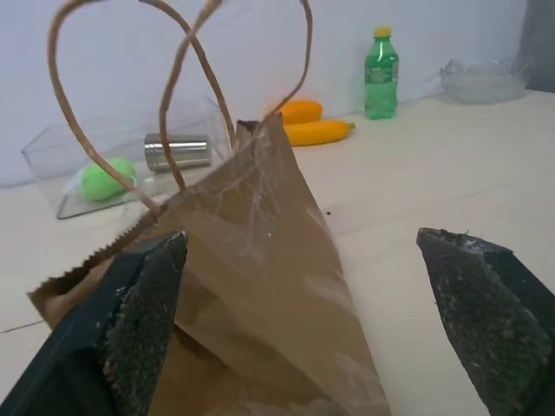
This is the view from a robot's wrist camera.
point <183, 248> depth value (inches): 4
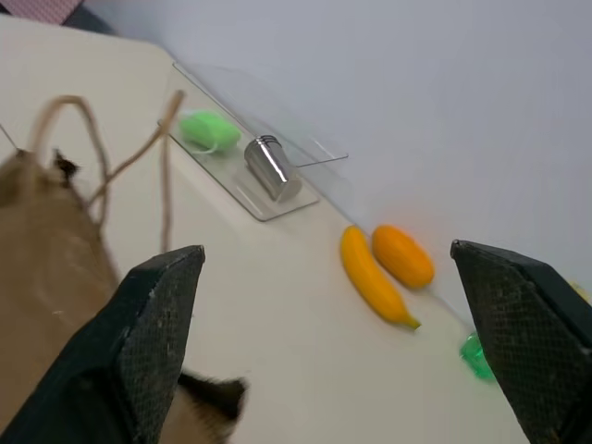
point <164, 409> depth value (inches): 3
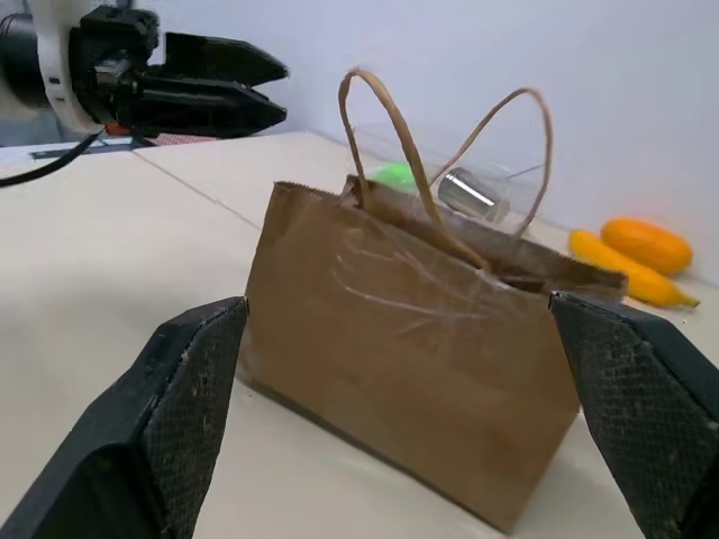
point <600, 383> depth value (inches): 3
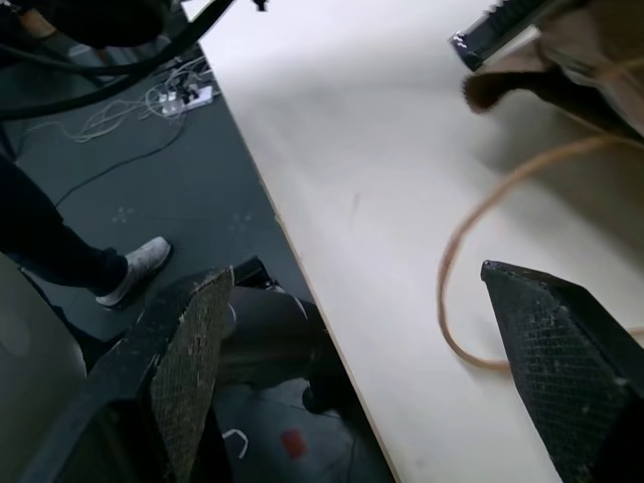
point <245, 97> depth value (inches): 13
